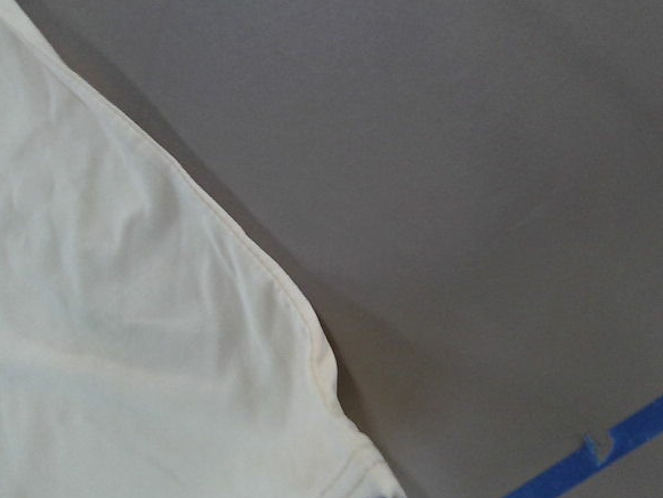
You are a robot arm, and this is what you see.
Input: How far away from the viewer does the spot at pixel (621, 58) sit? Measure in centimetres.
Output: 17.6 cm from the camera.
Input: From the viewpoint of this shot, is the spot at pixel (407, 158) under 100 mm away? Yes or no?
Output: no
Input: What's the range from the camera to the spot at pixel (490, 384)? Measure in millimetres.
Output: It's 192 mm away.
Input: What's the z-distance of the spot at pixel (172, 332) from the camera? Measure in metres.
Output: The depth is 0.220 m.
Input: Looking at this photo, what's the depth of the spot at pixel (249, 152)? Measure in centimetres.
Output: That's 21.0 cm.
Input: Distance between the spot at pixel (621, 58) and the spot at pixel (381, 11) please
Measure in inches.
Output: 3.3 in or so.
